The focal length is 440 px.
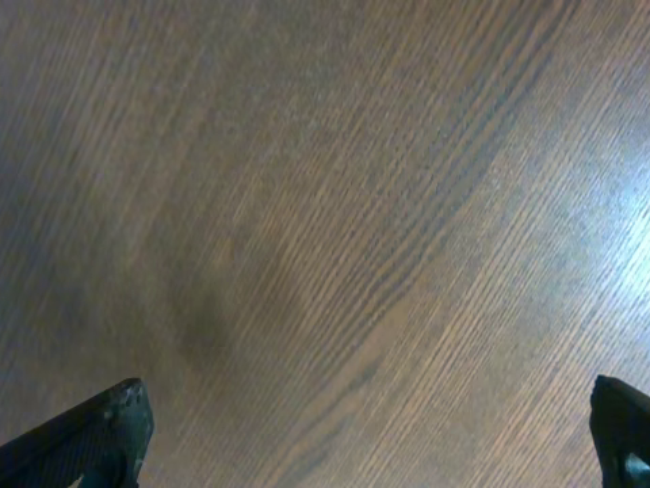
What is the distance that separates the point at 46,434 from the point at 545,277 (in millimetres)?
189

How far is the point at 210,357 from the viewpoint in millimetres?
227

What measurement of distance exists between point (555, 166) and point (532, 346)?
0.08 m

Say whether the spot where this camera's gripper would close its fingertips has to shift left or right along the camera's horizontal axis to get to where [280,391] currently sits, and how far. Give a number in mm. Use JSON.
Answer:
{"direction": "left", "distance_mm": 29}

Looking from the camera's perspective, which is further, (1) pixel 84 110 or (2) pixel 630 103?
(1) pixel 84 110

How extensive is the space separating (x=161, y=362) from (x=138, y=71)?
14.5 cm

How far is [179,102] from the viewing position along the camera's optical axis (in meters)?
0.22

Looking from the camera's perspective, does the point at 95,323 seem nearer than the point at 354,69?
No

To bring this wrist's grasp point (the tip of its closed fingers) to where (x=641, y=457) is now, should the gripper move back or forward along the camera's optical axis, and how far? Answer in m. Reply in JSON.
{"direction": "back", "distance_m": 0.024}

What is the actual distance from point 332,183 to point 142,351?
0.13m

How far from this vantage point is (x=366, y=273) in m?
0.21

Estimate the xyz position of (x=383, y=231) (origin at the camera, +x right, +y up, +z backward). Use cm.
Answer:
(2.8, 0.6, -20.5)

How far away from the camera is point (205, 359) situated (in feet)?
0.75

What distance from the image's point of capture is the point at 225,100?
21.3 cm

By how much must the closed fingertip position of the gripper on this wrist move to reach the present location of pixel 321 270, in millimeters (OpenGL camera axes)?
(-9, 22, -118)

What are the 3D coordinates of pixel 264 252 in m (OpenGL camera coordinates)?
(-0.029, -0.004, -0.217)

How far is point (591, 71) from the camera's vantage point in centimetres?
18.2

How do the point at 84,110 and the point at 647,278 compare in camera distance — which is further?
the point at 84,110

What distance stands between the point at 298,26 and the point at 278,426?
194mm

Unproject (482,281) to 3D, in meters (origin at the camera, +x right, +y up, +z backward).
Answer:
(0.074, -0.017, -0.199)

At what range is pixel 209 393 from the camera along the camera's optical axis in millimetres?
229

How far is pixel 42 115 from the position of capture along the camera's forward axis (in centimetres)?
23.1

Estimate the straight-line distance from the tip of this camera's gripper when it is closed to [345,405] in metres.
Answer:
0.13

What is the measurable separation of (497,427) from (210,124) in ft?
0.66

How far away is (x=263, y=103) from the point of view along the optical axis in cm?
21.0
